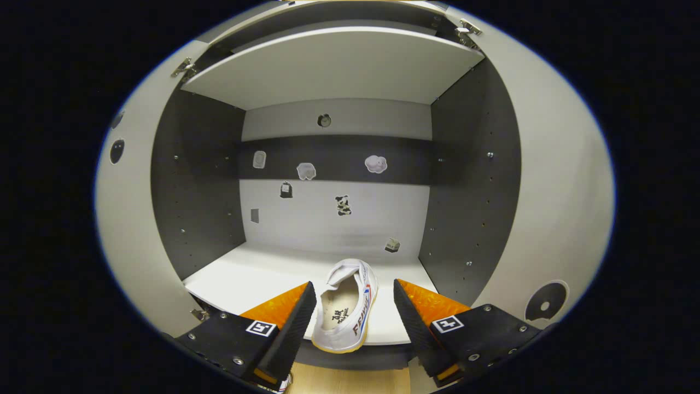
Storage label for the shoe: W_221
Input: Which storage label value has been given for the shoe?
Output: The storage label given for the shoe is W_221.
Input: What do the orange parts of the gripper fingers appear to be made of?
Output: Plastic or rubber, apparently.
Input: Next, the distance between the point at (418, 182) and the shelf located at (262, 279).
Output: about 43.5 centimeters
Input: What's the distance to the point at (451, 120) from the camera position?
Output: about 26.1 centimeters
Input: how far away is the point at (367, 308) from the camera in this shot
Output: about 20.2 centimeters
Input: Which of the two, the point at (427, 124) or the shelf located at (262, 279), is further from the camera?
Output: the point at (427, 124)
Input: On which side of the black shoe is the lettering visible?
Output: The shoe is white rather than black, and lettering is visible on its right side as seen in the photo.
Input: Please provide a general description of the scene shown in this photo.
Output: A wide-angle view shows the inside of an open cabinet with a pale back panel, dark side walls and several small stickers on the back. A single light-coloured shoe rests near the front of the cabinet floor. Two dark gripper fingers with orange inner surfaces and black-and-white markers reach in from the lower edge.
